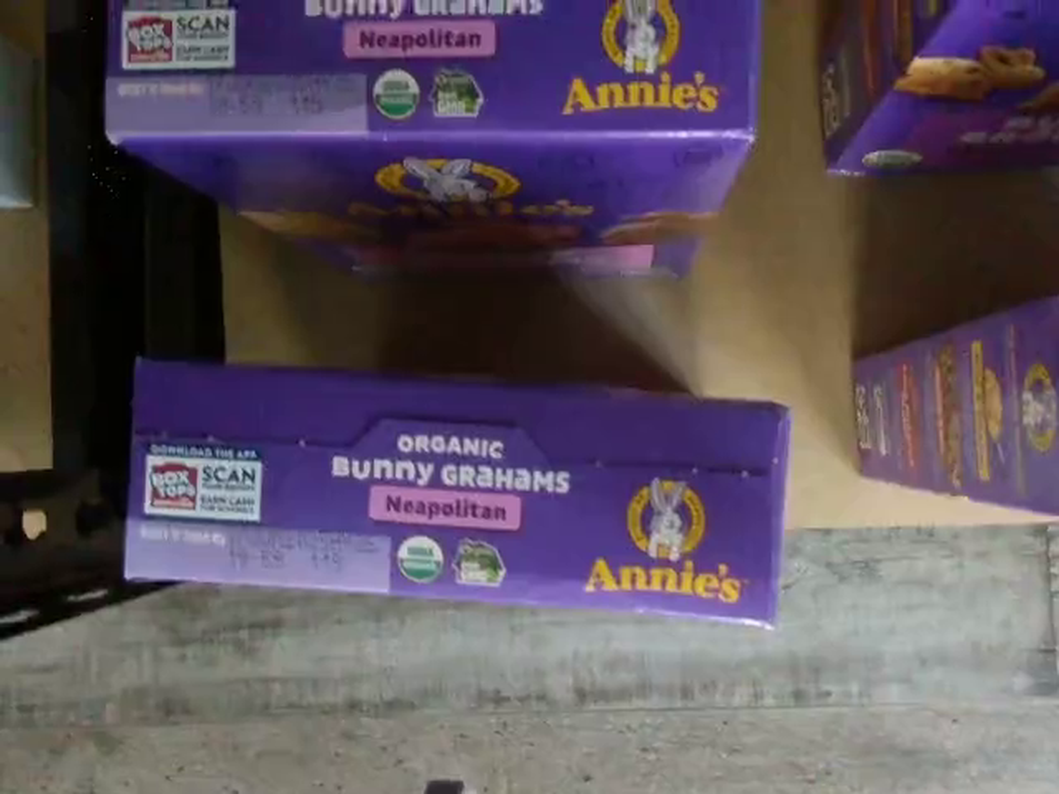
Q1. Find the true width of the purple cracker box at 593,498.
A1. Around 44 mm across.

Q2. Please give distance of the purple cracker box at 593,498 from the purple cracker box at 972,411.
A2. 116 mm

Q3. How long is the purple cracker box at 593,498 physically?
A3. About 134 mm, I think.

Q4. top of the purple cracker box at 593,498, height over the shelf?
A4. It reaches 203 mm.

